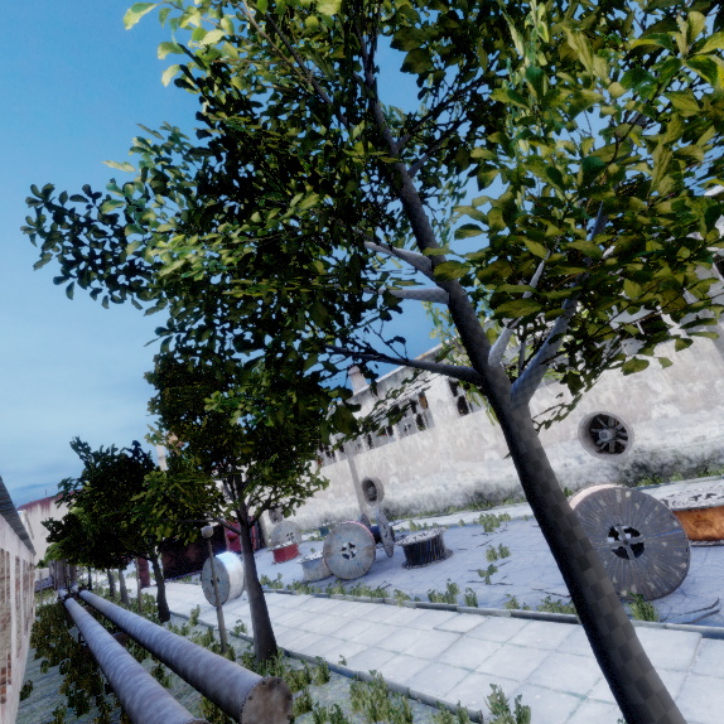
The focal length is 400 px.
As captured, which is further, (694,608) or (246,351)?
(694,608)

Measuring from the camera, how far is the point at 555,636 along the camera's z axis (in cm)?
755

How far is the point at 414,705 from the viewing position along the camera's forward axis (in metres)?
6.66

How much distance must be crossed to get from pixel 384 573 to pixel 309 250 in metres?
15.1

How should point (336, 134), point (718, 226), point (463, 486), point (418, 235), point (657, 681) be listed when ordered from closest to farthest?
point (336, 134) < point (657, 681) < point (418, 235) < point (718, 226) < point (463, 486)

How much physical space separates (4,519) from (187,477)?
17.7 ft

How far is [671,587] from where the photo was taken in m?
7.78

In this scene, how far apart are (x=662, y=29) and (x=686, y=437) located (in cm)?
1909

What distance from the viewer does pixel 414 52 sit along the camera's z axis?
3.82 meters

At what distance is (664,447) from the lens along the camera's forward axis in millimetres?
17184

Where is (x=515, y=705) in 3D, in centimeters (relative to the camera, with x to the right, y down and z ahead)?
(207, 464, 560)

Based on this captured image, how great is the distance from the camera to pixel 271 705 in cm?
570

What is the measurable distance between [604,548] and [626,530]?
1.03m

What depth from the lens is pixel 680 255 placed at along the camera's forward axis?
2.42 meters

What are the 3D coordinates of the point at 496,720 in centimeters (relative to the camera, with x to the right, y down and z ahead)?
(175, 467, 540)

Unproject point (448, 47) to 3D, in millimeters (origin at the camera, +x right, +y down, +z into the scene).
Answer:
(815, -2985, 3756)

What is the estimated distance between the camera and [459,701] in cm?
594

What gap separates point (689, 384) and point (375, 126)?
1877 centimetres

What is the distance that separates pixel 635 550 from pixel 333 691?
6.57 metres

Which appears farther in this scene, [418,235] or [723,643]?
[723,643]

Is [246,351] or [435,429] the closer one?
[246,351]

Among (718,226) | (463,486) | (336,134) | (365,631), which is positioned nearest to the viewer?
(336,134)

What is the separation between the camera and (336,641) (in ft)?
33.8
